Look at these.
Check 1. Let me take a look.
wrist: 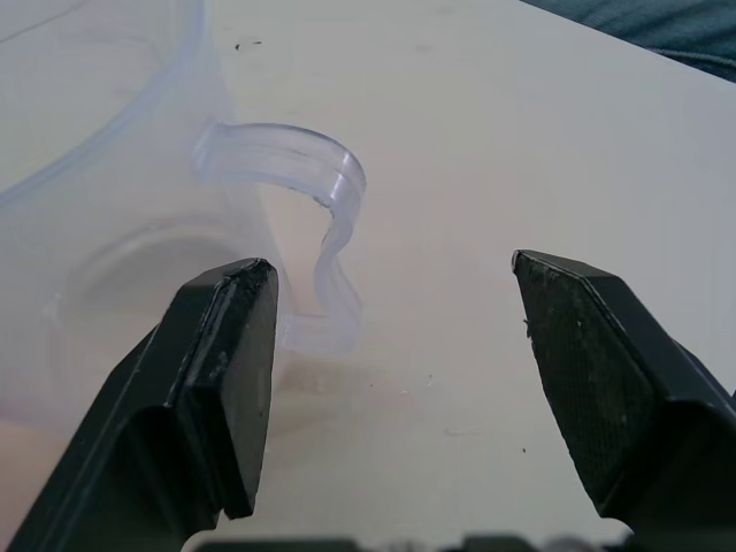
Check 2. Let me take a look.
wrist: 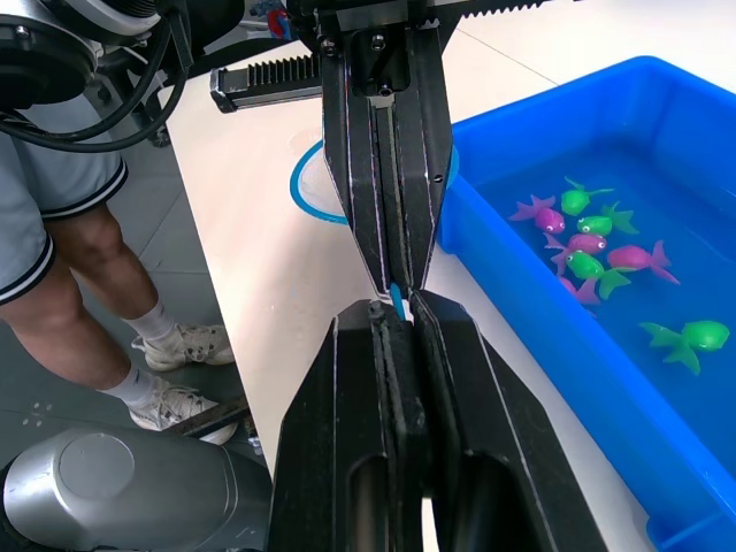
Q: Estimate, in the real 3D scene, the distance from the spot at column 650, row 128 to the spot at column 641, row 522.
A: 27.9 cm.
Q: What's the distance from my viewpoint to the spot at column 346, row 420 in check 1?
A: 14.4 cm.
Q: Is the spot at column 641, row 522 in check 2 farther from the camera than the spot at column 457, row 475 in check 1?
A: Yes.
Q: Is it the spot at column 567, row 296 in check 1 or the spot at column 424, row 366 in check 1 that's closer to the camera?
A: The spot at column 567, row 296 in check 1.
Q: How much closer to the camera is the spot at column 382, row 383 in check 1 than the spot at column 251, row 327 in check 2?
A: 18.9 cm.
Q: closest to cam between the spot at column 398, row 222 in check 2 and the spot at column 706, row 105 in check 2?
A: The spot at column 398, row 222 in check 2.
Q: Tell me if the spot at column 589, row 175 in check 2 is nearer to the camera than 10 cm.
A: No.
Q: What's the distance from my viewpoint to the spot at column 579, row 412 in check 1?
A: 7.3 cm.
